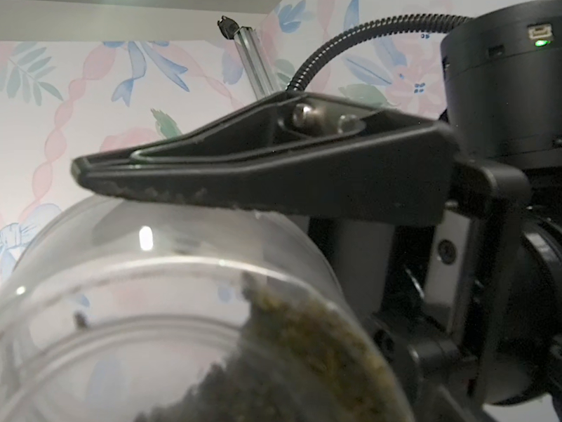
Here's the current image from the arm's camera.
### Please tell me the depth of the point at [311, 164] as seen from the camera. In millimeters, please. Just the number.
98

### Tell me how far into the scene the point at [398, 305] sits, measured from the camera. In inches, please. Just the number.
5.8

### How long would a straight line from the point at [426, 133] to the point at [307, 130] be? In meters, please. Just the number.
0.041

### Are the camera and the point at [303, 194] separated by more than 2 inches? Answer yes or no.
Yes

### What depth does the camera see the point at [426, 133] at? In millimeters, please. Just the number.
101

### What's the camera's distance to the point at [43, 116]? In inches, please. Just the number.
24.9

